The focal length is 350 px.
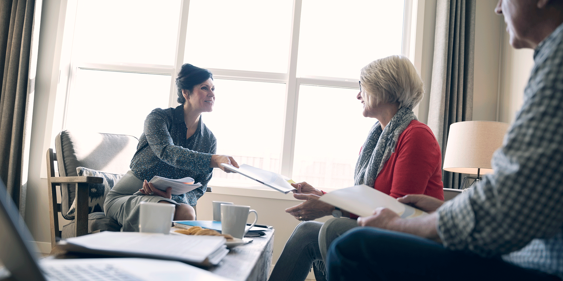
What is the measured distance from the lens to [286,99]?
3002 mm

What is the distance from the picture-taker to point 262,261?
0.94 metres

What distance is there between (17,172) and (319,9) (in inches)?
115

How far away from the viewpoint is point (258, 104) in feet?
10.1

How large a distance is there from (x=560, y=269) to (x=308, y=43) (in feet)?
9.15

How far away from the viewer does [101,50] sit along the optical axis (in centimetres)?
321

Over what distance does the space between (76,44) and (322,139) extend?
241 centimetres

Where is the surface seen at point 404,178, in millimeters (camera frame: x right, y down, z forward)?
(446, 136, 1248)

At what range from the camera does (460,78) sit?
9.15 feet

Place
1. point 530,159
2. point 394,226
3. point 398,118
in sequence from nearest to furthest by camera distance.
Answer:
1. point 530,159
2. point 394,226
3. point 398,118

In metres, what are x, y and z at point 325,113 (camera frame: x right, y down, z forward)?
(0.39, -0.24, 3.05)

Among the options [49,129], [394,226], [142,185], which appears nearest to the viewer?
[394,226]

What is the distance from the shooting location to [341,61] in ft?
10.2

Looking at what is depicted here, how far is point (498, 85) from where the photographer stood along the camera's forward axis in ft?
9.69

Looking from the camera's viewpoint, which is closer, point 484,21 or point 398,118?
point 398,118

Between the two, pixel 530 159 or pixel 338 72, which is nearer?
pixel 530 159

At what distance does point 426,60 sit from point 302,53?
107 centimetres

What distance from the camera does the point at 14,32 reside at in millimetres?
2904

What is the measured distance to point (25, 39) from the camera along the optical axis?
291cm

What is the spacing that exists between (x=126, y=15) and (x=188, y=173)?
2032 mm

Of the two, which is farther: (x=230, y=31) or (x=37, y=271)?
(x=230, y=31)

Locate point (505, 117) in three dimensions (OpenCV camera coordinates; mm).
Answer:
(1833, -186, 2823)

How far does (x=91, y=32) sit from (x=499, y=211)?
3604 millimetres
